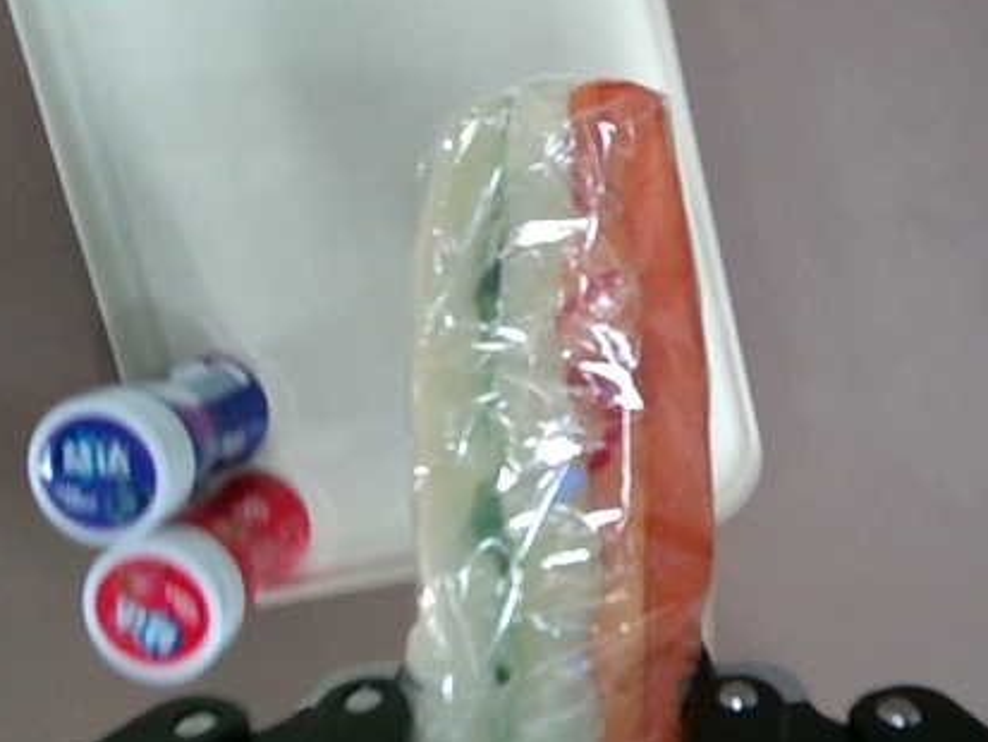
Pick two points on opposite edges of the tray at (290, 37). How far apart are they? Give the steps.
Physical size ≈ 27.1 cm
Opposite edges: (63, 186), (675, 53)
Apparent size = √((675 − 63)² + (186 − 53)²) = 626 px
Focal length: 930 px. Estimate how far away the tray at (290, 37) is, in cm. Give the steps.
Distance = focal length × physical size ÷ apparent size = 930 × 27.1 ÷ 626 = 40.3 cm
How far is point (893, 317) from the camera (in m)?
0.382
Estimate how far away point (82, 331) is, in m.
0.408
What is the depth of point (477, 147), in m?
0.134
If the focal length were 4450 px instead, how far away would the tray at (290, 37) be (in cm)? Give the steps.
Distance = focal length × physical size ÷ apparent size = 4450 × 27.1 ÷ 626 = 192.6 cm
